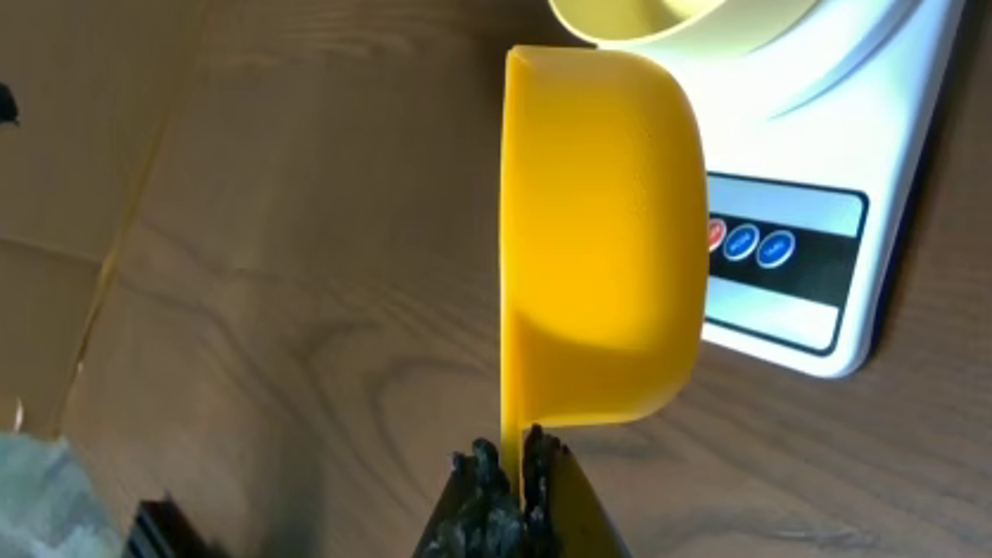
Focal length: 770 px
Question: After a pan to centre the scale seen at (815,110) that stops halfway, on which side of centre does the scale seen at (815,110) remain, right or left?
Answer: Right

Question: Does dragging the scale seen at (815,110) rightward take it away from the middle of the image?
Answer: Yes

